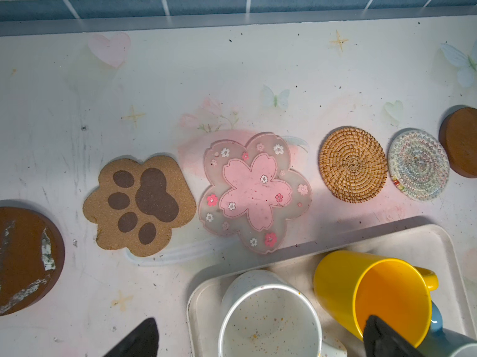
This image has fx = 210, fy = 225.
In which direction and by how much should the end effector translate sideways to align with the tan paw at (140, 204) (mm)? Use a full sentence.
With respect to the gripper tips, the lateral displacement of the tan paw at (140, 204) is 151 mm left.
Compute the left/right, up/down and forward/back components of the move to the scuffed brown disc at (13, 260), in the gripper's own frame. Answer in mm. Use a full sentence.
In the end effector's own frame, reaching the scuffed brown disc at (13, 260) takes a move of 270 mm left, 70 mm down and 113 mm forward.
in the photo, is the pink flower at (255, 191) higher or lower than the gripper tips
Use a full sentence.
In the photo, the pink flower at (255, 191) appears higher than the gripper tips.
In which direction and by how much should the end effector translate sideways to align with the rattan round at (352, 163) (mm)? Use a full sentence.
With respect to the gripper tips, the lateral displacement of the rattan round at (352, 163) is 134 mm right.
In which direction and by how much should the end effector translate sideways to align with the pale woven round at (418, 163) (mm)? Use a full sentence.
With respect to the gripper tips, the lateral displacement of the pale woven round at (418, 163) is 245 mm right.
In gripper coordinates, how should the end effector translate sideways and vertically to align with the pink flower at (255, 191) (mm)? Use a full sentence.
The alignment correction needed for the pink flower at (255, 191) in gripper coordinates is 9 mm left and 34 mm down.
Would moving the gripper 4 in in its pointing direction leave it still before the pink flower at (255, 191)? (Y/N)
Y
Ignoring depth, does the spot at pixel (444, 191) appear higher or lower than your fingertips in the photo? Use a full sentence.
The spot at pixel (444, 191) is higher in the photo.
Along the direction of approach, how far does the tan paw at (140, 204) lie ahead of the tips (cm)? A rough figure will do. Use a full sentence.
Looking down the gripper's axis, the fingertips are behind the tan paw at (140, 204) by 17 cm.
